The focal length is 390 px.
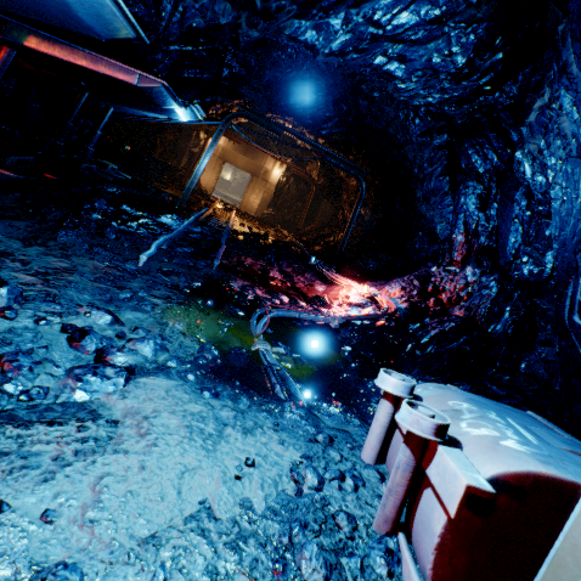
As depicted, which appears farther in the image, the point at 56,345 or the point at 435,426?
the point at 56,345

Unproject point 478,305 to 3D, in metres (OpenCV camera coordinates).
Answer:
(2.98, 0.24, 5.91)

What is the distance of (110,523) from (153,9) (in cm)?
474

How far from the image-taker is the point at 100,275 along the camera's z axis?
398cm

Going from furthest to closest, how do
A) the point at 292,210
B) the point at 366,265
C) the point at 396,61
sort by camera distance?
the point at 292,210 > the point at 366,265 > the point at 396,61

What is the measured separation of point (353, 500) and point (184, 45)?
5.25 metres

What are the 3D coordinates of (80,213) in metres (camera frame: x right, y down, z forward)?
(-2.83, -1.06, 5.57)

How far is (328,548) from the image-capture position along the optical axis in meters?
1.79

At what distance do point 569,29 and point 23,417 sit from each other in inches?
169

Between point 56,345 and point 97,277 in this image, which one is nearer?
point 56,345

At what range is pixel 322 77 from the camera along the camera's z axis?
8297 millimetres

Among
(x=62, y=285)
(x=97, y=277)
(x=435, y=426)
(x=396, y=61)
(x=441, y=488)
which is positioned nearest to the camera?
(x=441, y=488)

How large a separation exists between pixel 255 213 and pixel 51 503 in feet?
78.0

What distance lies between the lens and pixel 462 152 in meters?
7.46

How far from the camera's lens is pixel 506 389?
165 inches

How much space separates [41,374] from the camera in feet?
7.35

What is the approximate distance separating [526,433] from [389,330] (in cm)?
360

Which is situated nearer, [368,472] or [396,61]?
[368,472]

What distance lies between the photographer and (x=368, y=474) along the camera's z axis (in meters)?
2.50

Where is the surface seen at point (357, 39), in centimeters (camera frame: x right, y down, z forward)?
(78, -287, 437)

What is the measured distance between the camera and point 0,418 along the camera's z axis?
1.87 m

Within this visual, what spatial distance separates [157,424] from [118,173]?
1035 cm

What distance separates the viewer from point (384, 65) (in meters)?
4.50
